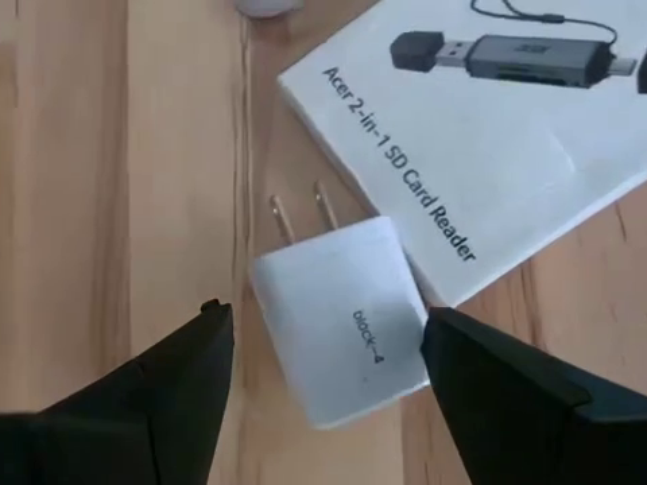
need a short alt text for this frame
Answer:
Gripper over a white plug adapter beside an Acer card reader box
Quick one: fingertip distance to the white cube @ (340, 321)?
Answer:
Approx. 0.2 cm
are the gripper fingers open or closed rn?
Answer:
open
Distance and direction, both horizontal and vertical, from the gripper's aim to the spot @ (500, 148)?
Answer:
Right by 4.6 cm and up by 3.8 cm
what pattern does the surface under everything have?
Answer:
wood grain
